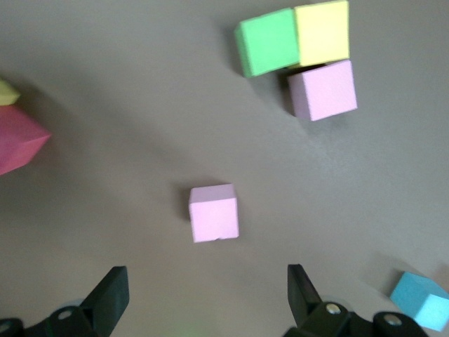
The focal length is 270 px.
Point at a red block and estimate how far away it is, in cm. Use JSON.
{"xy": [22, 136], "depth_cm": 33.0}
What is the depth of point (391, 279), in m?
0.494
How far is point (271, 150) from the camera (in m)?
0.407
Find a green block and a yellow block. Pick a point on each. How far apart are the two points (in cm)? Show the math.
Green block: at (267, 38), depth: about 31.1 cm
Yellow block: at (323, 22), depth: about 31.1 cm
Difference across the image: about 6.8 cm
Depth difference = 31.1 - 31.1 = 0.0 cm
Straight-line distance = sqrt(difference across the image^2 + depth difference^2) = sqrt(6.8^2 + 0.0^2) = 6.8 cm
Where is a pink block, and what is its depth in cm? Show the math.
Pixel: (323, 91)
Edge pixels: (292, 100), (353, 83)
Size in the image = sqrt((353 - 292)^2 + (100 - 83)^2) = 63 px
True size: about 7.8 cm
Depth = focal length * true size / size in the image = 270 * 7.8 / 63 = 33.4 cm
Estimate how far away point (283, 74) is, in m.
0.379
